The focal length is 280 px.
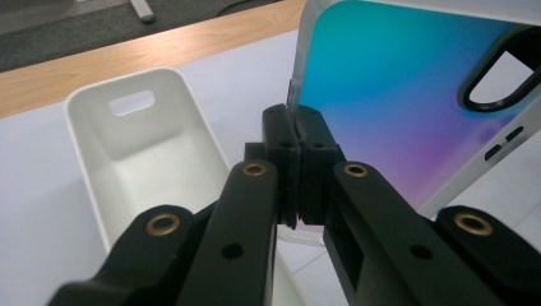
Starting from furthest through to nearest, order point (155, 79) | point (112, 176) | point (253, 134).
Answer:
point (253, 134) > point (112, 176) > point (155, 79)

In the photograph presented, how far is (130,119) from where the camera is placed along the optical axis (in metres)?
0.269

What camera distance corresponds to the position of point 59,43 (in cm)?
120.5

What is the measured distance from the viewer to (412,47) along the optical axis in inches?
3.88

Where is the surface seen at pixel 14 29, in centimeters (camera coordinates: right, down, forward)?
(-112.7, -54.3, 121.4)

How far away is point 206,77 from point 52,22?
1.373 meters

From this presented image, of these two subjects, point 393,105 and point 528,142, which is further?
point 528,142

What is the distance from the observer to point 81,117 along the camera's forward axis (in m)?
0.230

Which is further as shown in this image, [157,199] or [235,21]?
[235,21]

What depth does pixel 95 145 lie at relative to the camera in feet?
0.812

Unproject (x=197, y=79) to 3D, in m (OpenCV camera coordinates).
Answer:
(-0.098, -0.098, 0.368)

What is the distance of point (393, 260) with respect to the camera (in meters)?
0.051

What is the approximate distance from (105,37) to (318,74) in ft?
4.842

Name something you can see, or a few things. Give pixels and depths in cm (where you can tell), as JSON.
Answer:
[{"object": "empty white bin", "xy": [137, 153], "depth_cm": 30.2}, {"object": "case", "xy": [410, 96]}]

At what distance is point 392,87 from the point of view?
11.0 centimetres

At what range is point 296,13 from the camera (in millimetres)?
498

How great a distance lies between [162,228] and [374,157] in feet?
0.387

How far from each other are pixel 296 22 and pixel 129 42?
275 mm
